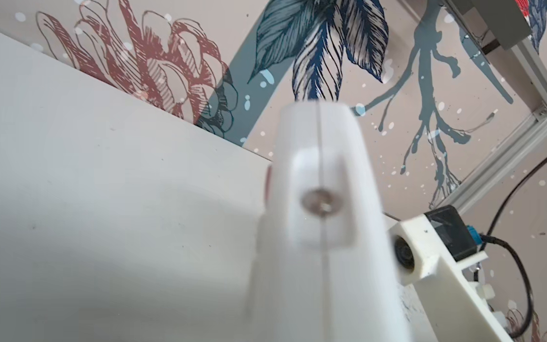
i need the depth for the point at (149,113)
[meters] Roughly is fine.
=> Roughly 0.43 m.
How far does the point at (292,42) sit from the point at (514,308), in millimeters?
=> Roughly 670 mm.
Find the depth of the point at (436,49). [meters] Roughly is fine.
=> About 0.55 m.
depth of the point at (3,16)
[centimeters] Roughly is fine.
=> The point at (3,16) sits about 39 cm away.
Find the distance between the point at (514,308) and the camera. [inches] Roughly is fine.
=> It's about 26 in away.
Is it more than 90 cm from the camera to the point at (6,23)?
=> no
